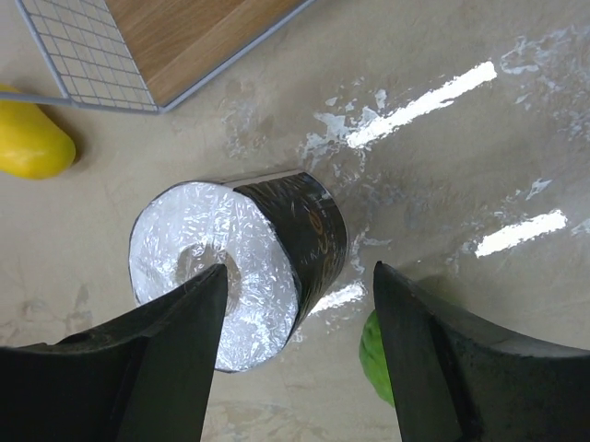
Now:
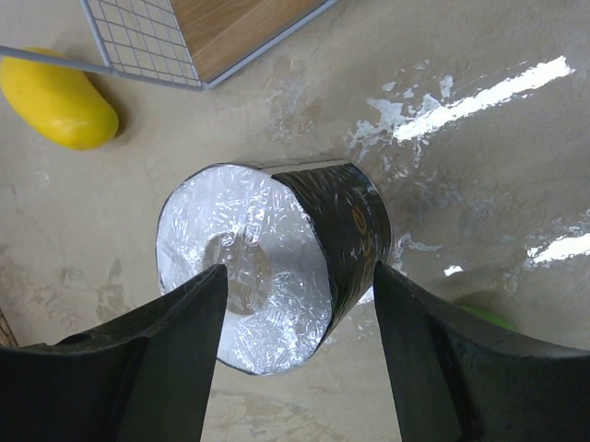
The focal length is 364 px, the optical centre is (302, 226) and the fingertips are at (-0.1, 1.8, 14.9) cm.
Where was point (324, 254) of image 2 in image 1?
[286, 254]
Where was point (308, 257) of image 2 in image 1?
[272, 258]
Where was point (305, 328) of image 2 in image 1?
[276, 322]
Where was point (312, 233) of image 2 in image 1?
[273, 236]
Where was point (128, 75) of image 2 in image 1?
[86, 105]
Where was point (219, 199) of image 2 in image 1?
[187, 214]
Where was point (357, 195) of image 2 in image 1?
[312, 201]
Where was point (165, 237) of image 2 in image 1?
[138, 254]
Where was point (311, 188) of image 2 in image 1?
[270, 197]
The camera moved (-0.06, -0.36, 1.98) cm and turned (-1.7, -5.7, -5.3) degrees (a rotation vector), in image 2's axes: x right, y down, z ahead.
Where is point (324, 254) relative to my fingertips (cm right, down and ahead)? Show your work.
Match in image 1: (286, 254)
Lens distortion: small
Corrected for the turn = (286, 254) rotated by (1.7, 5.7, 5.3) degrees = (320, 243)
Shift in y = 243 - 254 = -11 px
Pixels from centre = 243 - 226 = 17 px
Depth = (focal length * move down - pixels from centre * move ahead) / shift = (364 * (-0.36) - 17 * 1.98) / (-11) = (-131.04 - 33.66) / (-11) = -164.7 / (-11) = 15.0 cm
Right of the camera = (x - centre x) * depth / focal length = (324 - 302) * 15.0 / 364 = 0.9 cm
Down from the camera = (y - centre y) * depth / focal length = (254 - 226) * 15.0 / 364 = 1.2 cm
Offset = (right, down, depth) - fingertips = (0.9, 1.2, 15.0) - (-0.1, 1.8, 14.9) = (1.0, -0.6, 0.1) cm
Between the fingers? maybe
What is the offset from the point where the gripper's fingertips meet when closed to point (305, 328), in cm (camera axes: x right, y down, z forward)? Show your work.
Match in image 1: (276, 322)
Lens distortion: small
Corrected for the turn = (276, 322) rotated by (1.7, 5.7, 5.3) degrees = (304, 309)
Shift in y = 309 - 328 = -19 px
Pixels from centre = 309 - 226 = 83 px
Depth = (focal length * move down - pixels from centre * move ahead) / shift = (364 * (-0.36) - 83 * 1.98) / (-19) = (-131.04 - 164.34) / (-19) = -295.38 / (-19) = 15.5 cm
Right of the camera = (x - centre x) * depth / focal length = (305 - 302) * 15.5 / 364 = 0.1 cm
Down from the camera = (y - centre y) * depth / focal length = (328 - 226) * 15.5 / 364 = 4.3 cm
Offset = (right, down, depth) - fingertips = (0.1, 4.3, 15.5) - (-0.1, 1.8, 14.9) = (0.2, 2.5, 0.6) cm
Between the fingers? no
